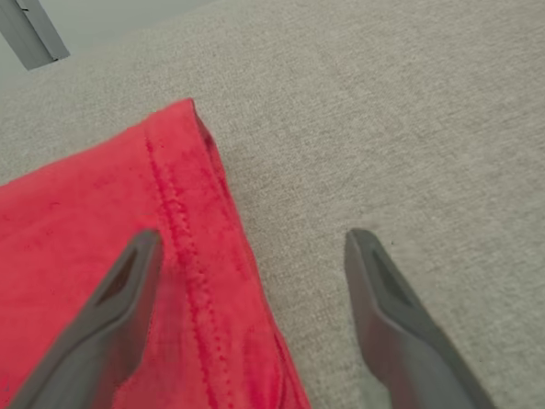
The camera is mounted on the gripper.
* **viewer distance to pixel x=317, y=24:** 226 millimeters
* **camera range to pixel x=472, y=284:** 113 millimeters
* **camera distance difference pixel x=499, y=24 vs pixel x=408, y=316:** 111 millimeters
* **distance to pixel x=191, y=133 minus distance to pixel x=309, y=331:** 26 millimeters
* **pixel x=359, y=223 distance to camera:** 131 millimeters
